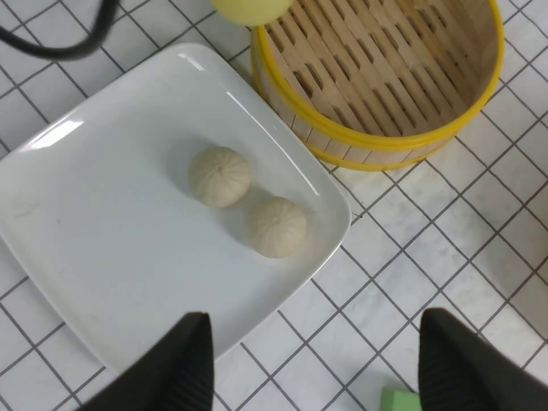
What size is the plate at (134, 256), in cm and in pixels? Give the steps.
Physical span ≈ 24.3 cm
Edge pixels: (53, 305), (281, 120)
Span in the image = sqrt((281 - 53)^2 + (305 - 120)^2) = 294 px
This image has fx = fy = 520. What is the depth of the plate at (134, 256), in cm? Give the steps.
Distance = focal length * physical span / span in the image = 520 * 24.3 / 294 = 43.0 cm
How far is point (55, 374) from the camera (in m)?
0.41
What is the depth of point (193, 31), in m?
0.50
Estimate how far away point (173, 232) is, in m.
0.44
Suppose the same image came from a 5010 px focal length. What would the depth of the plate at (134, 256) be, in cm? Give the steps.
Distance = focal length * physical span / span in the image = 5010 * 24.3 / 294 = 414.1 cm
